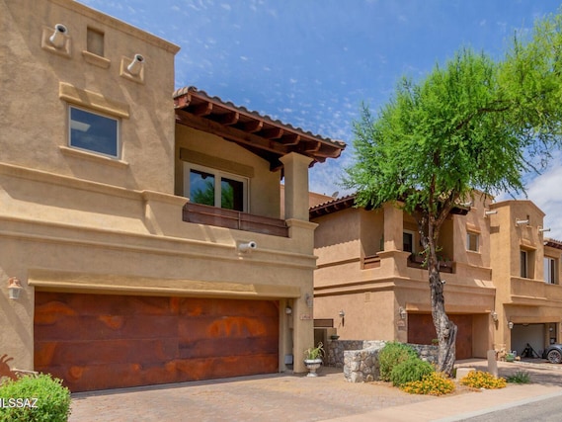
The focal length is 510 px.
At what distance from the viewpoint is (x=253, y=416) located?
10.3 meters

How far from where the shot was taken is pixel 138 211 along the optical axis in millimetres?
13088

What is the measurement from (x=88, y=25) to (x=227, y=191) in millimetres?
6670

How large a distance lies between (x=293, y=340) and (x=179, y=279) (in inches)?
186

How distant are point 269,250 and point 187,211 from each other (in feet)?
9.46

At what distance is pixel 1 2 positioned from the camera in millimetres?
11237

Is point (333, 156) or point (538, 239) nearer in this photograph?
point (333, 156)

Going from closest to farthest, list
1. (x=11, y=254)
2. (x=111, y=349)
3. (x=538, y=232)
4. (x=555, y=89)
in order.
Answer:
(x=11, y=254) → (x=111, y=349) → (x=555, y=89) → (x=538, y=232)

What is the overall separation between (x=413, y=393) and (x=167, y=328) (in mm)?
6747

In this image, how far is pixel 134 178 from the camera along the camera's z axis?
1311cm

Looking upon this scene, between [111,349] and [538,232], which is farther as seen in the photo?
[538,232]

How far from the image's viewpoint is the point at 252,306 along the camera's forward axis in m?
15.9

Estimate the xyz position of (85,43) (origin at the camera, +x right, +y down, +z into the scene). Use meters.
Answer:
(-4.83, -4.12, 12.59)

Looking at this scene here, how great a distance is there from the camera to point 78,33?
12.5m

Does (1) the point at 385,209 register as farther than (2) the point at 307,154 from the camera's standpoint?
Yes

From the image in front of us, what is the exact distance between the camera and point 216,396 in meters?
12.2

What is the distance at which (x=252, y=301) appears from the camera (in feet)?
52.3

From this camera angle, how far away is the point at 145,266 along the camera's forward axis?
12875mm

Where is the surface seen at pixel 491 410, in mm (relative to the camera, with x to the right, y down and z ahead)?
(4709, 4468, 11641)

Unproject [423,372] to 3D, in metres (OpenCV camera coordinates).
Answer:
(4.00, 4.53, 14.59)

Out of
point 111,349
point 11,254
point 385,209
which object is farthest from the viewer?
point 385,209

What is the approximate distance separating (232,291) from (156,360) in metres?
2.79

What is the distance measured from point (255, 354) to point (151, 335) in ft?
12.3
